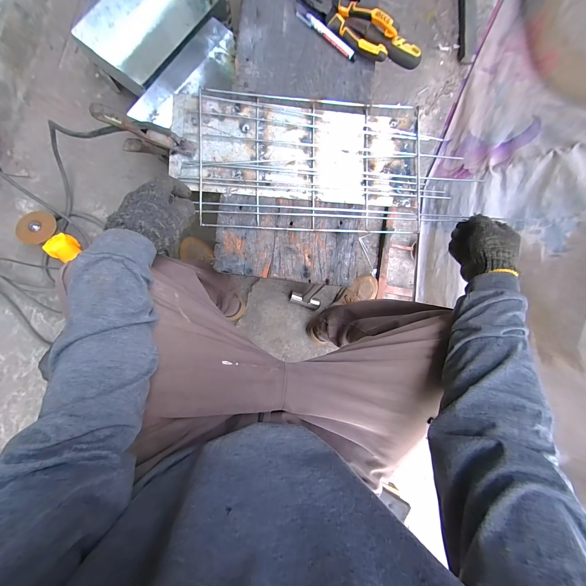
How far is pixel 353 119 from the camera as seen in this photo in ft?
1.46

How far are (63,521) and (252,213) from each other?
15.83 inches

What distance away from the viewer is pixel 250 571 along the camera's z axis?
0.665 ft

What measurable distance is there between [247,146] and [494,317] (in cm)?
45.1

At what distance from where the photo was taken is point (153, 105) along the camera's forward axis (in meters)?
0.68

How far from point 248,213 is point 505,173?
623mm

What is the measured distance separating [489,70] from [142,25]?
104.4 centimetres

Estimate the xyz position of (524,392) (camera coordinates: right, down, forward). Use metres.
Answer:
(0.249, 0.108, 0.271)

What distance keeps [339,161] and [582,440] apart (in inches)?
26.28

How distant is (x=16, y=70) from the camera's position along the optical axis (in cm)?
73.9

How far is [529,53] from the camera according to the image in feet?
2.35

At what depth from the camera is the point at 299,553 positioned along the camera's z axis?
0.728ft

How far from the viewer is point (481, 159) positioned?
0.65m

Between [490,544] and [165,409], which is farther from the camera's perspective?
[165,409]

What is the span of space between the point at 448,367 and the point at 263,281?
594mm

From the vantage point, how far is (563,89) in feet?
2.04

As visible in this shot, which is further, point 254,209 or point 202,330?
point 254,209

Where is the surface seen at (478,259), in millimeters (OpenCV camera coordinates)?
(290, -53, 391)

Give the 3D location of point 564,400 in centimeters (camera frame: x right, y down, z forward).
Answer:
(52.2, 20.6, 48.2)

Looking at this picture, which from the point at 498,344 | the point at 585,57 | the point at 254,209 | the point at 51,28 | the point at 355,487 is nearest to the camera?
the point at 355,487

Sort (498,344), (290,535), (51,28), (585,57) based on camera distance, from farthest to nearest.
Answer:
(51,28), (585,57), (498,344), (290,535)

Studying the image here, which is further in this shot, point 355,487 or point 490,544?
point 355,487

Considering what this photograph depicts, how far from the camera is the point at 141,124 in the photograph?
399mm
